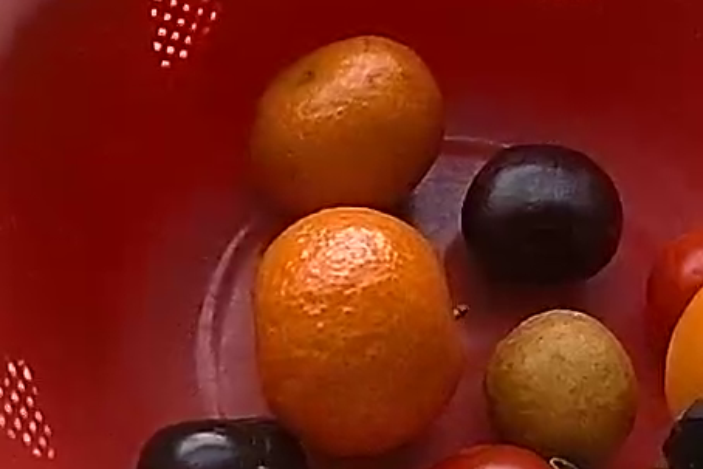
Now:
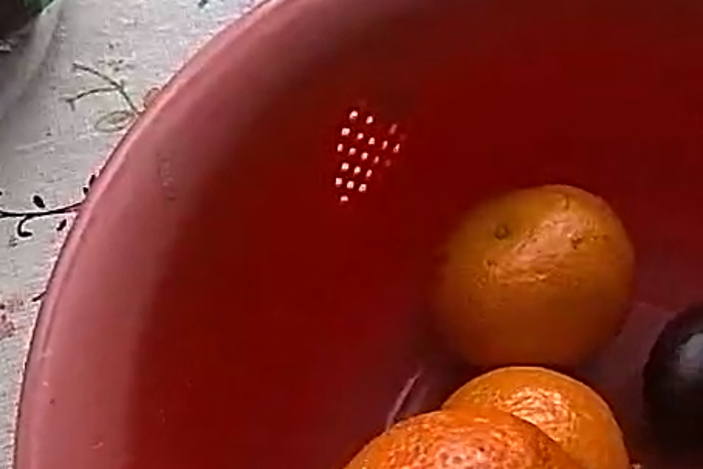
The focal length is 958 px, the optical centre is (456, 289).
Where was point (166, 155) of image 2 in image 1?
out of view
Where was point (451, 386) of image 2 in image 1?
[273, 231]
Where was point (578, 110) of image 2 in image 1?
out of view
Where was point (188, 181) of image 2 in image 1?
[1, 31]
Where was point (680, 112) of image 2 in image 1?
out of view
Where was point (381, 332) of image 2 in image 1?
[210, 187]
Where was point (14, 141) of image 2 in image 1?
out of view
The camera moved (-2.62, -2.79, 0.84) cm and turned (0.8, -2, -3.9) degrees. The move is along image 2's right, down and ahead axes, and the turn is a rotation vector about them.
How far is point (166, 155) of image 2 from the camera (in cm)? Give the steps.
Same point in image 1: out of view, so can't triangulate
Estimated depth ≈ 12.6 cm
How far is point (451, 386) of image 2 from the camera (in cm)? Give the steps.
Same point in image 1: (273, 231)
Lens distortion: small
With the camera's turn undone = (273, 231) rotated by (-0.8, 2, 3.9) degrees = (311, 234)
Disparity in y = 234 - 386 = -152 px
Pixels from centre = 234 - 289 = -55 px
Depth = (focal length · move down - pixels from centre · move ahead) / disparity = (958 · (-2.79) - (-55) · 0.84) / (-152) = (-2672.82 - (-46.2)) / (-152) = -2626.62 / (-152) = 17.3 cm
